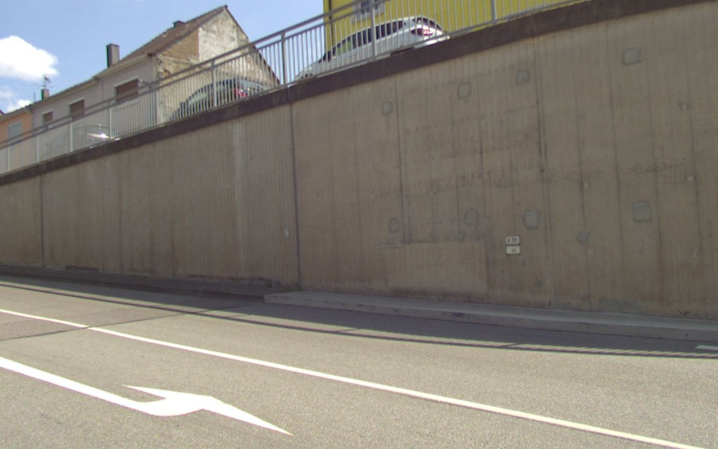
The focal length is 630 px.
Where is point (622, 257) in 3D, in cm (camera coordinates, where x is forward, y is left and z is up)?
(935, -382, -46)

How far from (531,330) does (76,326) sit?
6.82 metres

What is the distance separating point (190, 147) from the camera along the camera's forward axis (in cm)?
1538

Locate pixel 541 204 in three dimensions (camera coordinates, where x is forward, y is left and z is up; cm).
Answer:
(996, -285, 31)

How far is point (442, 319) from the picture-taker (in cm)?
967

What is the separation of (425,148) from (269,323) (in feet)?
13.5

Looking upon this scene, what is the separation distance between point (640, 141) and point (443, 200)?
3202 millimetres

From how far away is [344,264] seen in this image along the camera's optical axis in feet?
40.1

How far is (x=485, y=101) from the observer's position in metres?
10.5

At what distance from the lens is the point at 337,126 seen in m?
12.4

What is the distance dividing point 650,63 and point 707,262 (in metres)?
2.86

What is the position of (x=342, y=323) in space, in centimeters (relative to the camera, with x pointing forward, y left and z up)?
(964, 25, -148)

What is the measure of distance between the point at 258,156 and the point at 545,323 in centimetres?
752

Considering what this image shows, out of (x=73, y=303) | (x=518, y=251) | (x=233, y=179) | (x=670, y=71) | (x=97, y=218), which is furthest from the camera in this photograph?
(x=97, y=218)

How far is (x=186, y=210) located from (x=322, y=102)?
504cm

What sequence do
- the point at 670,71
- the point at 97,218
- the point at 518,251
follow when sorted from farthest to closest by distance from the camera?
the point at 97,218
the point at 518,251
the point at 670,71

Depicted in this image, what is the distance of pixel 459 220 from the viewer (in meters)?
10.8

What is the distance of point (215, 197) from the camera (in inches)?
581

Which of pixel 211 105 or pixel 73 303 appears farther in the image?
pixel 211 105

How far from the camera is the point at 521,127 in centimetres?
1015

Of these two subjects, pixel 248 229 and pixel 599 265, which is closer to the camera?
pixel 599 265

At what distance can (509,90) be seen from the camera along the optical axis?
10.3m
